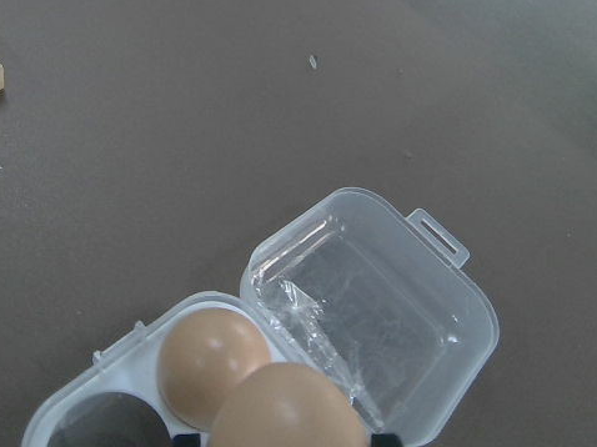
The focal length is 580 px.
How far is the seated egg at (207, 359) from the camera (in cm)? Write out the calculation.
Actual span ≈ 4.0 cm
Edge pixels: (166, 405), (245, 318)
Apparent span = √((245 − 166)² + (405 − 318)²) = 118 px
Distance from the camera = focal length × actual span / apparent span = 580 × 4.0 / 118 = 19.7 cm
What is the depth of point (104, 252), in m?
0.272
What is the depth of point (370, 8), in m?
0.463
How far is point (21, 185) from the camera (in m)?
0.282
